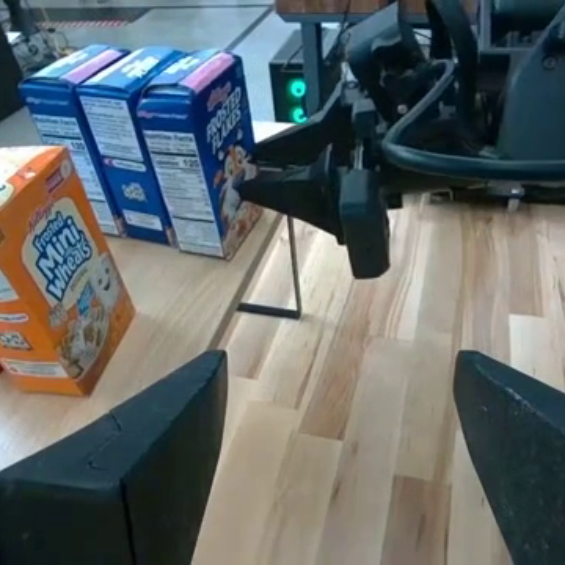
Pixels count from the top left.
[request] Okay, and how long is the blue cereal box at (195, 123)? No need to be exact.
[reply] about 5 inches
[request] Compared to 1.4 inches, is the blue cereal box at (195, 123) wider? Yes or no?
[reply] yes
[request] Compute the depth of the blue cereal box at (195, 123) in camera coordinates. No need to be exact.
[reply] about 12 inches
